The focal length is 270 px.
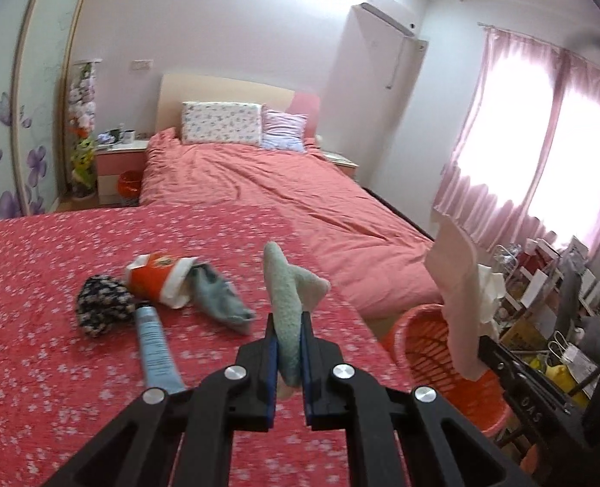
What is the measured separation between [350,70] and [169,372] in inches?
117.00

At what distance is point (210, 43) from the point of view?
1.648 m

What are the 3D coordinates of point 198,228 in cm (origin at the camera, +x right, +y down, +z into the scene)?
(-18.1, -2.9, 45.0)

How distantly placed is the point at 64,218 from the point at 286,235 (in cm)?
45.5

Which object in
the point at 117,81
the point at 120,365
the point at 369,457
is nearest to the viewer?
the point at 369,457

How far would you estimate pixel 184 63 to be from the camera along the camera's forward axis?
1653mm

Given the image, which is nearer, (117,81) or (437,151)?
(117,81)

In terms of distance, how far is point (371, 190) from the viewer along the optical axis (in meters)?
3.355

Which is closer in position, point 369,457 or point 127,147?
point 369,457

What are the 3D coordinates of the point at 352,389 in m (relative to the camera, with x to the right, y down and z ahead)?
(0.015, 0.040, 0.064)

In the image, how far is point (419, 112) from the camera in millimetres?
2616

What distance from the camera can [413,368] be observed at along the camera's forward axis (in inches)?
20.39

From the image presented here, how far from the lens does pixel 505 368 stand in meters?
0.131

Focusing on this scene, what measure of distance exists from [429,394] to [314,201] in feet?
4.562

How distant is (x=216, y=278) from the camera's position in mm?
320

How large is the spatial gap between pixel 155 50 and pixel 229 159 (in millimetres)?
1231

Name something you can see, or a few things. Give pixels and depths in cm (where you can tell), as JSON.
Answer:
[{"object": "soft pale-green fleecy sock", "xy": [291, 296]}, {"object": "grey-blue knit sock", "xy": [218, 300], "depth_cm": 29.7}, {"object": "red flower-print quilted table cover", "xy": [33, 365]}, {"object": "dark daisy-print fabric pouch", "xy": [102, 306], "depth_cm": 21.9}, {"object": "smooth light-blue squeeze tube", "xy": [153, 347], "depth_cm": 22.2}]

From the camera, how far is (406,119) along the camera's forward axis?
9.138ft
